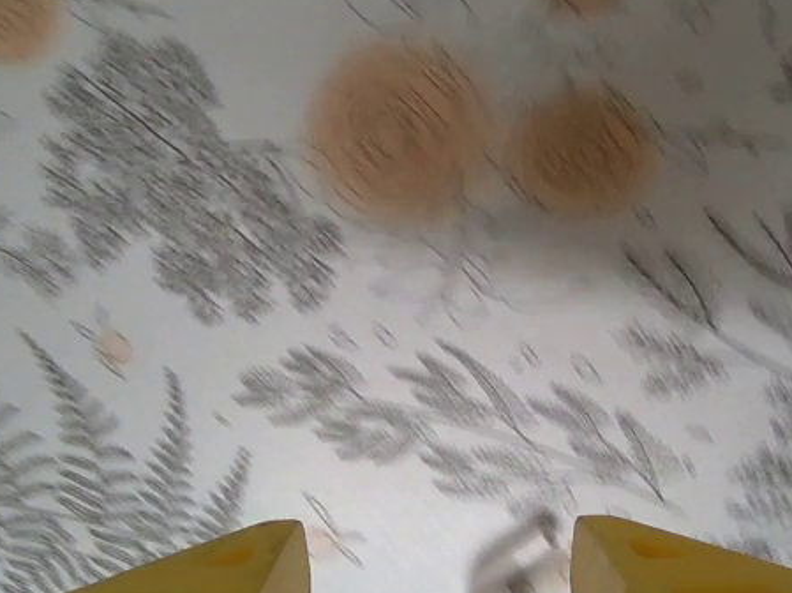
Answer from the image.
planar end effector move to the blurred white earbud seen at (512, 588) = Right by 19 mm, down by 67 mm
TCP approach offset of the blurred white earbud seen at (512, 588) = 52 mm
